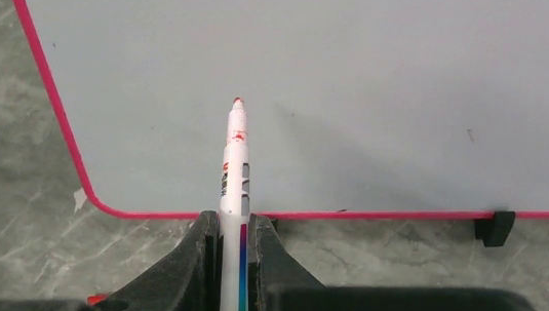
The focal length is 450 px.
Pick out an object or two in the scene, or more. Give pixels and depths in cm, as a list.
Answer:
- marker (235, 159): 15.9 cm

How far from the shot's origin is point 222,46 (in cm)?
22.4

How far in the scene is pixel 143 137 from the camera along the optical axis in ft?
0.850

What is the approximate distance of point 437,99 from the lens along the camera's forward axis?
0.800 ft

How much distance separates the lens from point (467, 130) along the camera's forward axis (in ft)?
0.845

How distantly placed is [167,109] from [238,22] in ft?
0.214

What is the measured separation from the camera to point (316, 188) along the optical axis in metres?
0.286

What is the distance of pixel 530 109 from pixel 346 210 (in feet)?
0.399

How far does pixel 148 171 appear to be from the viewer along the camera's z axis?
0.907 feet

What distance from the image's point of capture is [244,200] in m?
0.145

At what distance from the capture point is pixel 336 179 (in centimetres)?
28.2

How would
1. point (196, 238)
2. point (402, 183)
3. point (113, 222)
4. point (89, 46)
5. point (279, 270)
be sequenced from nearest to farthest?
1. point (279, 270)
2. point (196, 238)
3. point (89, 46)
4. point (402, 183)
5. point (113, 222)

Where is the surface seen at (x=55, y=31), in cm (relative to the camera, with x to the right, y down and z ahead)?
(-10.9, -6.2, 21.8)

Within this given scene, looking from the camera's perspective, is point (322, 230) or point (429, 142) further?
point (322, 230)

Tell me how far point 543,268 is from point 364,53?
222mm

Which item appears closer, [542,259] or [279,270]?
[279,270]

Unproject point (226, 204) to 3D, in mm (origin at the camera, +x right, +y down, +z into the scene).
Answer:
(-16, 16, 142)

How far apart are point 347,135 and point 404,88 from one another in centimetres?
4.1
